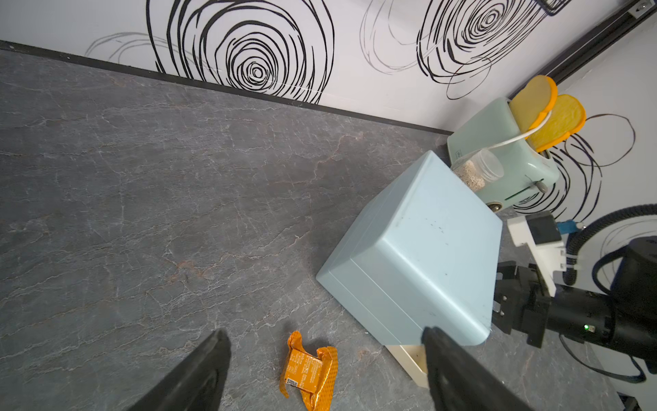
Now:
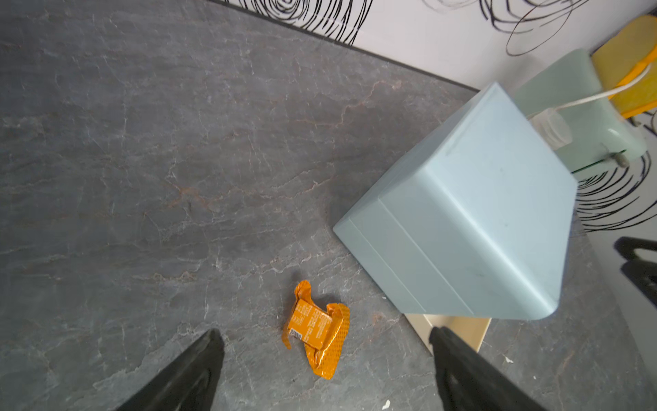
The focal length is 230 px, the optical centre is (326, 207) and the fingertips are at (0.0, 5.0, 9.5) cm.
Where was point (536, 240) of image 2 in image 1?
[470, 281]
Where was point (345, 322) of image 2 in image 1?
[334, 362]
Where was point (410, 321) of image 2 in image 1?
[390, 351]
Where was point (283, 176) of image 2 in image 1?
[268, 236]
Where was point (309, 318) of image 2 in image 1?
[302, 365]
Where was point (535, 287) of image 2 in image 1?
[473, 319]
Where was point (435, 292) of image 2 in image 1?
[404, 327]
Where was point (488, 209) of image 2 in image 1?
[433, 264]
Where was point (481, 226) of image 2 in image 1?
[429, 278]
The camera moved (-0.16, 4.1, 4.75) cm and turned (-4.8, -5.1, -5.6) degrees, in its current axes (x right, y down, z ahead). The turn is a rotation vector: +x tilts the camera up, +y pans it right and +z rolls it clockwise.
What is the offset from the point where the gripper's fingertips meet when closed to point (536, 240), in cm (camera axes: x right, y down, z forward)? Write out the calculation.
Match in image 1: (470, 281)
Lens distortion: small
With the camera's turn undone = (470, 281) rotated by (4.8, 5.1, 5.6) degrees = (488, 279)
Parallax in x = 488 - 536 = -48 px
Pixels from centre = 488 - 326 = 162 px
Depth = (focal length × move right - pixels from centre × move ahead) / parallax = (230 × (-0.16) - 162 × 4.75) / (-48) = (-36.8 - 769.5) / (-48) = -806.3 / (-48) = 16.8 cm
Right of the camera = (x - centre x) × depth / focal length = (536 - 326) × 16.8 / 230 = 15.3 cm
Down from the camera = (y - centre y) × depth / focal length = (240 - 207) × 16.8 / 230 = 2.4 cm
From the fingertips = (right, down, depth) - fingertips = (15.3, 2.4, 16.8) - (0.0, 5.0, 9.5) = (15.3, -2.6, 7.3) cm
Between the fingers? no
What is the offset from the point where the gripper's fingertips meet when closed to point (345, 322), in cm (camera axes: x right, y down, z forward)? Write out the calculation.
Match in image 1: (334, 362)
Lens distortion: small, but non-square pixels can throw off triangulation
Depth by eye ≈ 25.2 cm
Right of the camera ≈ 2.1 cm
Down from the camera ≈ 11.8 cm
From the fingertips = (right, down, depth) - fingertips = (2.1, 11.8, 25.2) - (0.0, 5.0, 9.5) = (2.1, 6.8, 15.7) cm
Between the fingers? no
